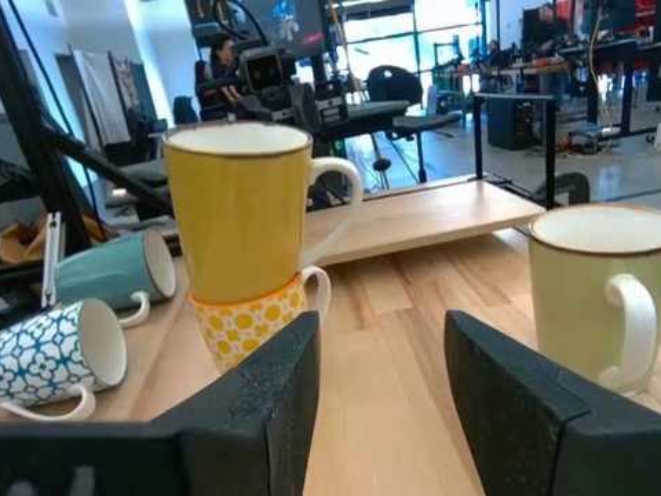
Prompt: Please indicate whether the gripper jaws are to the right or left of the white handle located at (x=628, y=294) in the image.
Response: left

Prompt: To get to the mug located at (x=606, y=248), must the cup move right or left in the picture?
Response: right

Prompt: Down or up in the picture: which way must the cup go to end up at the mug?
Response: down

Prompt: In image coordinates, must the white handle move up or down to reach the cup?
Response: up

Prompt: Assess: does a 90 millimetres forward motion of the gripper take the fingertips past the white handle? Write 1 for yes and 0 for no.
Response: 0

